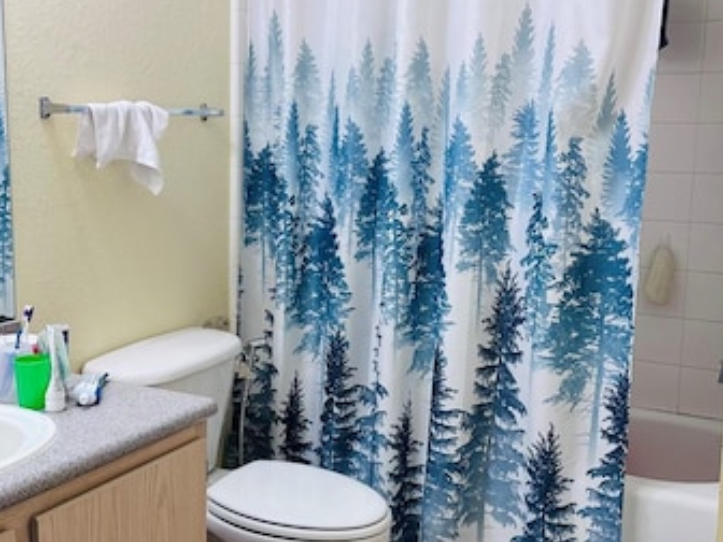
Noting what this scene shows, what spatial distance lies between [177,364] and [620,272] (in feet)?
3.60

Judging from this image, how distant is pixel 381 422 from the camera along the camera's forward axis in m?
2.83

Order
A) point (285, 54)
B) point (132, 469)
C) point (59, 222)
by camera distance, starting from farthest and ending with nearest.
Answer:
1. point (285, 54)
2. point (59, 222)
3. point (132, 469)

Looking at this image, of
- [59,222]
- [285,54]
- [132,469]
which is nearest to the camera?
[132,469]

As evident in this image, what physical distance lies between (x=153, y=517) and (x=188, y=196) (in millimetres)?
1061

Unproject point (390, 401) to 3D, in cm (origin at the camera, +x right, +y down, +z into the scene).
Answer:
(8, 36, 280)

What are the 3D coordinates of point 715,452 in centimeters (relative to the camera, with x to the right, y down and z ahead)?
(110, 56, 320)

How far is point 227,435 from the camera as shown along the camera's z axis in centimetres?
294

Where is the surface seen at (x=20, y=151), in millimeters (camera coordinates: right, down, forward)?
(-763, -267, 2251)

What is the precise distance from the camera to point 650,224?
328cm

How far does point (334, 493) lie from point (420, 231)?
738mm

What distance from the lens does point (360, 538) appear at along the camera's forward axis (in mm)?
2349

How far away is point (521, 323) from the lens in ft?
8.65

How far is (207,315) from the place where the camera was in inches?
115

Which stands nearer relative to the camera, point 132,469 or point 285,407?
point 132,469

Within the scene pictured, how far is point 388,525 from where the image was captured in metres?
2.46

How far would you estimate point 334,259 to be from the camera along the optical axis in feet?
9.36

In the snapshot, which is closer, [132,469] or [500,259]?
[132,469]

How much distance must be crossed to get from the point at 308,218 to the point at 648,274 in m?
1.17

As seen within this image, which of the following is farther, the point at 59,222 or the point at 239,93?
the point at 239,93

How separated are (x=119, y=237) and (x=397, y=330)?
2.55ft

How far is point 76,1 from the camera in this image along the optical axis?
2346 mm

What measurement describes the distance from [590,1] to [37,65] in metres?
1.30
